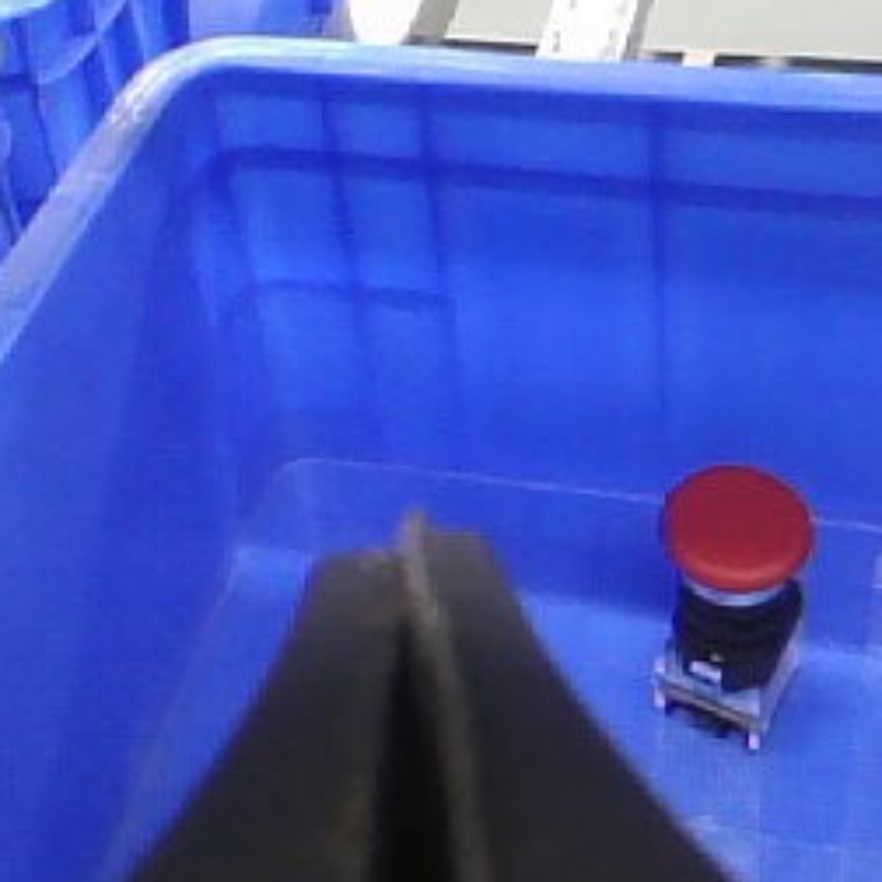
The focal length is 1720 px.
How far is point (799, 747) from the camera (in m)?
0.478
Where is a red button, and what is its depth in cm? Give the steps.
Position in the image: (736, 523)
Endpoints: (663, 530), (813, 530)
Apparent size = 813 − 663 = 150 px
Physical size ≈ 3.8 cm
Depth = focal length × physical size / apparent size = 1720 × 3.8 / 150 = 43.6 cm
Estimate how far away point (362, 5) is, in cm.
79.9
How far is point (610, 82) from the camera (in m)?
0.458
